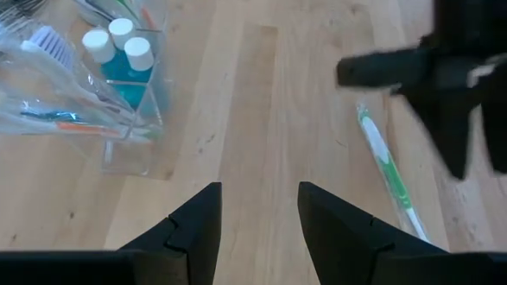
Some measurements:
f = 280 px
Would a sideways shift to the camera's right take the gripper toward or away from the white cap at (137, 45)?
[a] away from
[b] toward
a
With col = 1 - int(2 * x / width), which index would the white cap at (137, 45) get, column 1 or column 0?
[a] column 1
[b] column 0
a
